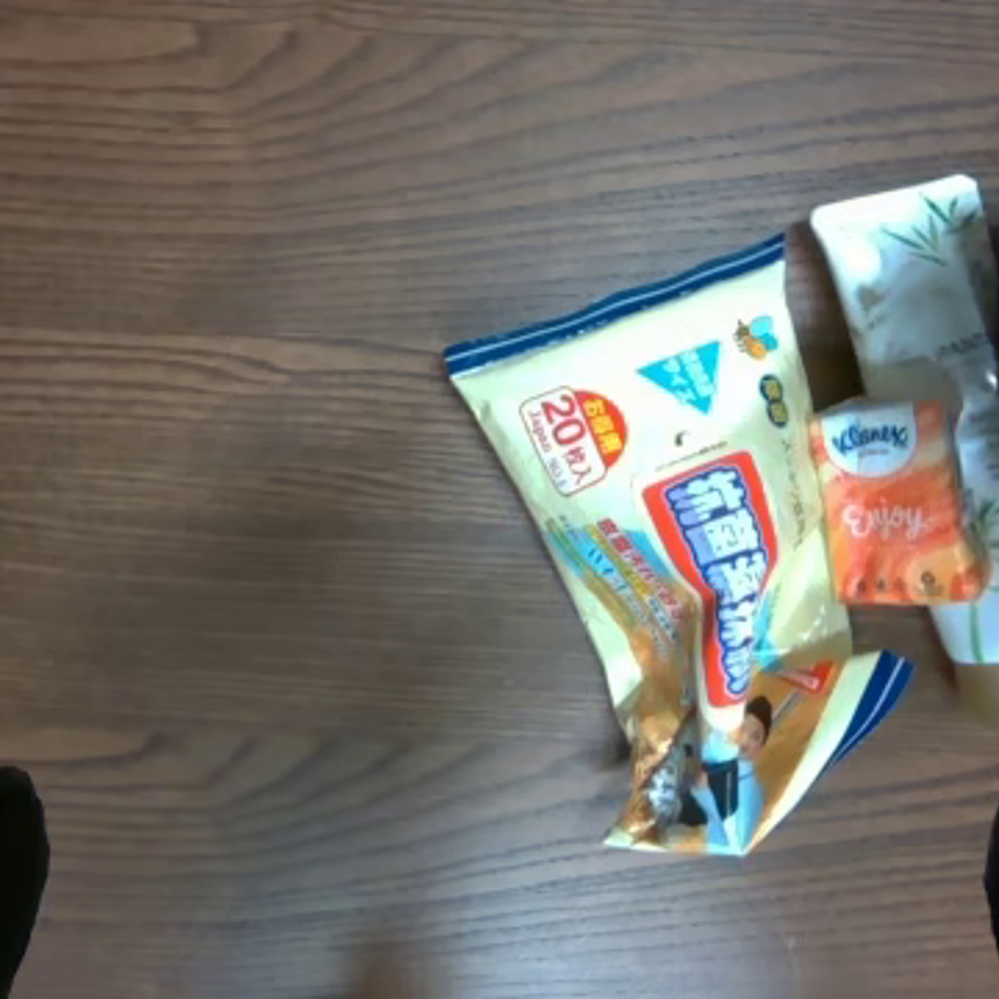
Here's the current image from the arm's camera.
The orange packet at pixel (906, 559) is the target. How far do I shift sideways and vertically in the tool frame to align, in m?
Right: 0.145 meters, down: 0.087 meters

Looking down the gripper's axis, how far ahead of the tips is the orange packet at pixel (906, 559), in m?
About 0.208 meters

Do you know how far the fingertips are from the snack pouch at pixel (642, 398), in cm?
About 25.0 centimeters

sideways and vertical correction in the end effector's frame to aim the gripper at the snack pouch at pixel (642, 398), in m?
Right: 0.052 meters, down: 0.039 meters

